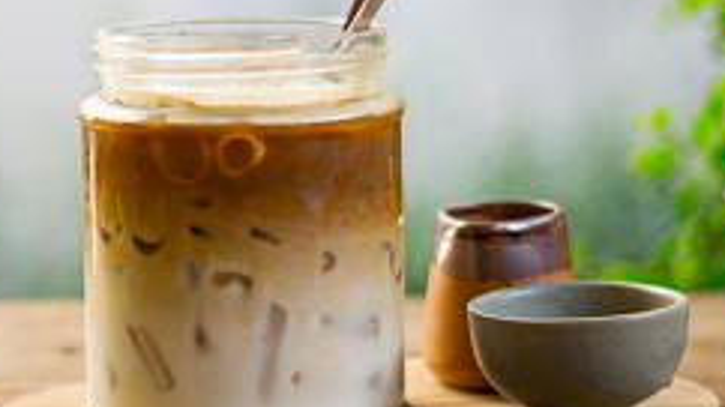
the gray ceramic bowl seen at (579, 345) distance from lens ... 1.004 m
depth to the clear glass jar seen at (244, 231) ... 0.995 m
